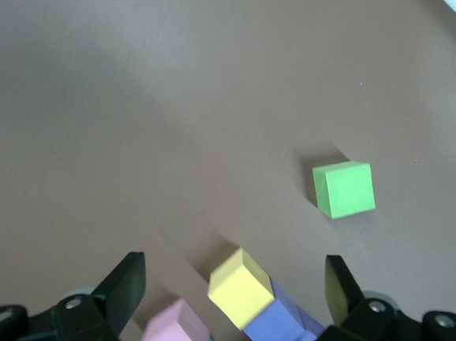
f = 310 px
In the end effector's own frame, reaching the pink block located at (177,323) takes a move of 86 mm to the left, 166 mm down and 201 mm forward.
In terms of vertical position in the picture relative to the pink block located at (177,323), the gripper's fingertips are further up.
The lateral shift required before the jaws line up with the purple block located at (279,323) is 41 mm to the right.
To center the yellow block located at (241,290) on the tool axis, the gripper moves 7 mm to the left and 122 mm down.
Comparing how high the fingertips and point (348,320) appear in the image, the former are higher.
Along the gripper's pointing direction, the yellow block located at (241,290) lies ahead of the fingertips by 201 mm.
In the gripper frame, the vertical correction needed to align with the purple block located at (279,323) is 167 mm down.
